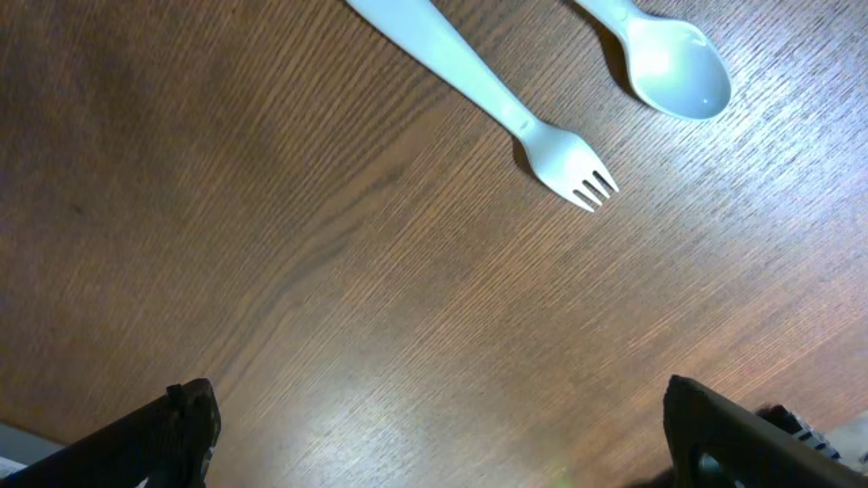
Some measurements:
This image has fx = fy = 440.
> From the fingertips, how would one move along the gripper's axes to arrive at the white spoon at column 676, row 68, in centimetres?
Right 10.4 cm, up 6.1 cm, forward 12.9 cm.
